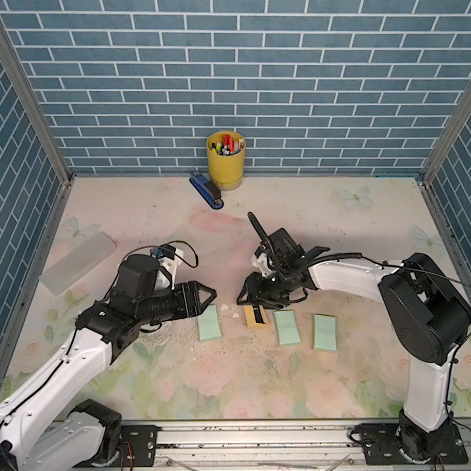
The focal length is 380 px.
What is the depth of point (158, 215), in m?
1.131
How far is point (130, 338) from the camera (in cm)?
60.8
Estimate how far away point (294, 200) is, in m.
1.177
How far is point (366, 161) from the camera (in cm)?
123.6
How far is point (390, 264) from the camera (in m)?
0.579
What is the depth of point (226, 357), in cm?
87.1
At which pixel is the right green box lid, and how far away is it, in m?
(325, 326), 0.891 m
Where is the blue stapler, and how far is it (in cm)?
(210, 192), 113.4 cm
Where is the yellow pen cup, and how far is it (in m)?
(226, 149), 1.146 m
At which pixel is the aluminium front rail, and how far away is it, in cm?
(201, 469), 73.4 cm
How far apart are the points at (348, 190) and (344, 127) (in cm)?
20.1
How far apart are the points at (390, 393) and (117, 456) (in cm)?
57.3
